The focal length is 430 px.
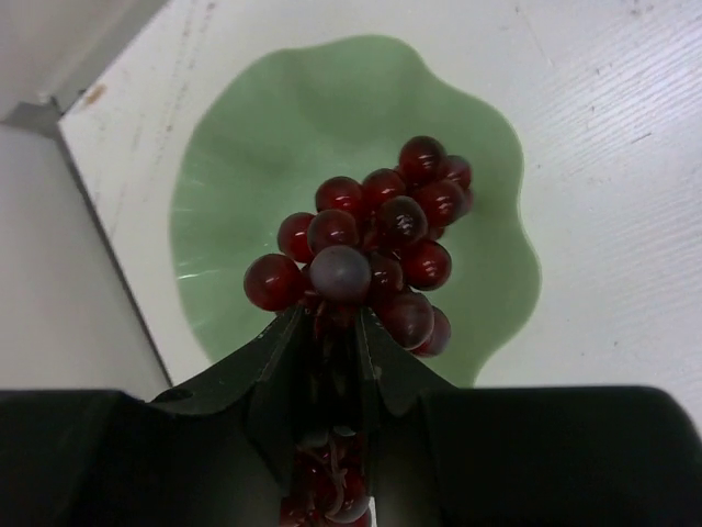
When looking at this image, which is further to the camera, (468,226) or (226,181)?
(226,181)

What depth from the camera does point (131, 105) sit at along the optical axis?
360 mm

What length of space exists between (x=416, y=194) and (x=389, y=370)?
0.095 m

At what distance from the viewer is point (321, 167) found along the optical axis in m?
0.280

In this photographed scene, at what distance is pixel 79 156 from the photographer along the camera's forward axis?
1.287ft

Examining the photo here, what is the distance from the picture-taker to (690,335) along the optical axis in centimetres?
22.7

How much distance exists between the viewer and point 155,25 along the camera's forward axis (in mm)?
339

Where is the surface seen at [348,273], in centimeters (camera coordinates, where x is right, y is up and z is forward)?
(0.2, -0.1, 13.4)

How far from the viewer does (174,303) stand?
36.9 cm

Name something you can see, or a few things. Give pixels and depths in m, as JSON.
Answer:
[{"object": "green bowl", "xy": [253, 143], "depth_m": 0.269}, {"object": "grapes", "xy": [374, 253], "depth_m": 0.152}]

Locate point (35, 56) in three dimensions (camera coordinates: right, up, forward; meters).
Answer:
(-0.264, 0.183, 0.363)

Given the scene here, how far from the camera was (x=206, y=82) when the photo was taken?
1.073ft

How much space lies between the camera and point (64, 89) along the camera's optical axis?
393 millimetres

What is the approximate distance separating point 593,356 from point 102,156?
415 mm

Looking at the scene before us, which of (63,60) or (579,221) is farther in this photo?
(63,60)

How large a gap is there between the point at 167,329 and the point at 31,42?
0.263 meters

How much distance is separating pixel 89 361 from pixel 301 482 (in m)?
0.359

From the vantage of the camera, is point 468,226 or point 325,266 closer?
point 325,266
